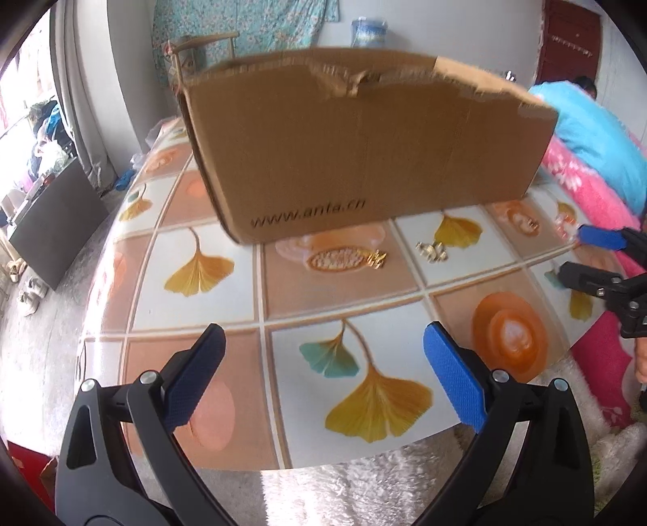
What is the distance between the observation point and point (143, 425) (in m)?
0.042

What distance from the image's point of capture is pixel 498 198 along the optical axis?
7.18 inches

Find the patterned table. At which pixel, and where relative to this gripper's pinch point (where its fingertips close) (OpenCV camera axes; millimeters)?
(227, 308), offset (-60, -4, 12)

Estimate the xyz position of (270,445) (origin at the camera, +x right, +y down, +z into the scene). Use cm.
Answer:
(-2.6, 9.2, 9.4)

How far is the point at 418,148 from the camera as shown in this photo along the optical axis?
0.428 feet

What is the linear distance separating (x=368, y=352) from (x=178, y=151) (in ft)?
1.163

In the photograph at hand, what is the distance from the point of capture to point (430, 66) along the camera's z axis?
0.251 meters

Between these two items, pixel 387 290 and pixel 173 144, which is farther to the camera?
pixel 173 144

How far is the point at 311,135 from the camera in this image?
4.46 inches

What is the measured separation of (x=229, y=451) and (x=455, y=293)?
16.3 centimetres

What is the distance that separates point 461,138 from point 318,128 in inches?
3.63

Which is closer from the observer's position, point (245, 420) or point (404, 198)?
point (245, 420)

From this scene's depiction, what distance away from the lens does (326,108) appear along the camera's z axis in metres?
0.102

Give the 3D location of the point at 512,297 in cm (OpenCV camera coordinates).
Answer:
(13.6, 2.9, 14.1)

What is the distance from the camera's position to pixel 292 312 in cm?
14.2

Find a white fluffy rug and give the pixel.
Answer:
[364, 490]

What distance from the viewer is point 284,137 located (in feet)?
0.364

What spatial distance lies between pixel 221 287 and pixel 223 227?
0.128 feet

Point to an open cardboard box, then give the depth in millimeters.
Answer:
[364,142], 122 millimeters

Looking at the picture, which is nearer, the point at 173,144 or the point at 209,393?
the point at 209,393
